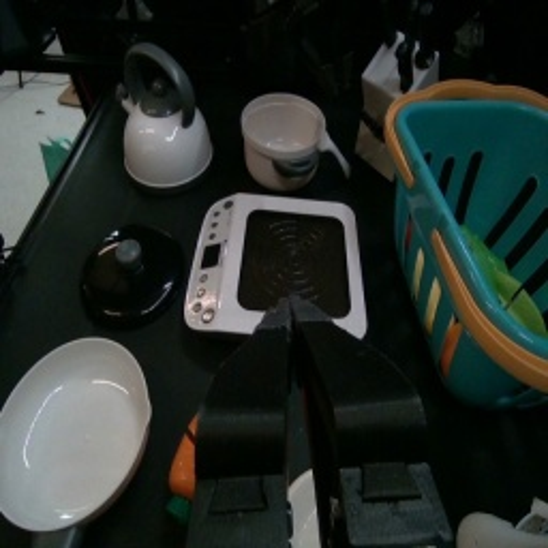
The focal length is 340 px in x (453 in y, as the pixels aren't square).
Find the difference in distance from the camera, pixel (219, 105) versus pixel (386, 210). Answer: roughly 12.5 cm
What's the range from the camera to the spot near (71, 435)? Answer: roughly 27.8 cm
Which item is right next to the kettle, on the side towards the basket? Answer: A white pot with a handle
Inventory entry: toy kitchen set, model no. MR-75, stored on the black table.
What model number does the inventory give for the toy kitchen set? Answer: The inventory gives the model number as MR-75.
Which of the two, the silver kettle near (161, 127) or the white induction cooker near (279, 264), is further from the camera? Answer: the silver kettle
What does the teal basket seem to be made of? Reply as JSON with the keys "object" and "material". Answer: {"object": "teal basket", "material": "plastic"}
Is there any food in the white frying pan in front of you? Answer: No, it's empty.
